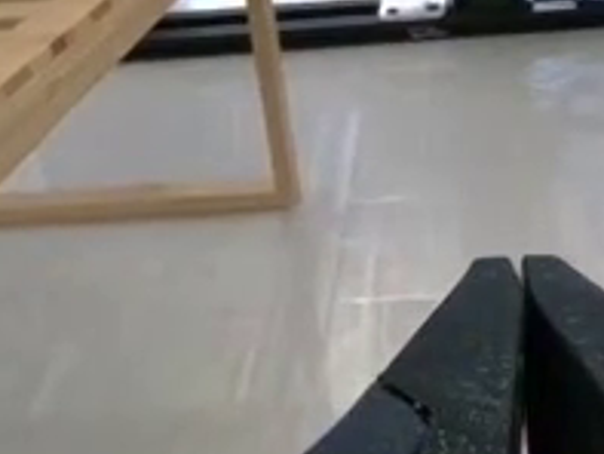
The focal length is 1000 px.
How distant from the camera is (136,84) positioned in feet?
2.417

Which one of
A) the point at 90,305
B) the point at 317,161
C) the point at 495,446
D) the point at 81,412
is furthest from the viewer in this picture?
the point at 317,161

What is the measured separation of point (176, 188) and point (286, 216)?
0.070 m

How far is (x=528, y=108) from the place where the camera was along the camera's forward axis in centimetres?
60.6

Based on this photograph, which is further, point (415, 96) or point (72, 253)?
point (415, 96)

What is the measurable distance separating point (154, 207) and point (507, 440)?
0.486 meters

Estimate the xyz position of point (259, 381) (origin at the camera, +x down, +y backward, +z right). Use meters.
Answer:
(0.059, -0.395, -0.015)

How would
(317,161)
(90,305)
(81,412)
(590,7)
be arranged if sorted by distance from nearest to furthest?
(81,412), (90,305), (317,161), (590,7)

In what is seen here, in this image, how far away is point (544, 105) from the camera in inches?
23.91

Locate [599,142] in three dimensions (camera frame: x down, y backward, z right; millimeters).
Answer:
(-48, -551, 170)

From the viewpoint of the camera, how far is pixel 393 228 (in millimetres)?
493

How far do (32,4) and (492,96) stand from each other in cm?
40.8

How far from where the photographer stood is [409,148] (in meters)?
0.576

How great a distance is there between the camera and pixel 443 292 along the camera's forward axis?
433 millimetres

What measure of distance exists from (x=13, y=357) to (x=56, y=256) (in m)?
0.088

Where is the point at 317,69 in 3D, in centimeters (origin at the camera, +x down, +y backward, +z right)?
(-11.5, -71.9, 1.3)

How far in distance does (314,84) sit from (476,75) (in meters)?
0.114

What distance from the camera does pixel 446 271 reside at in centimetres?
44.8

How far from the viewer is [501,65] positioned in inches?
26.76

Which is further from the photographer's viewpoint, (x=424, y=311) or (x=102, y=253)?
(x=102, y=253)

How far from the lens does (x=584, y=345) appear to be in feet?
0.266

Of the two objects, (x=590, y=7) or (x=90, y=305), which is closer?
(x=90, y=305)

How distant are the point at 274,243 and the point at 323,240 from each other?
0.95 inches
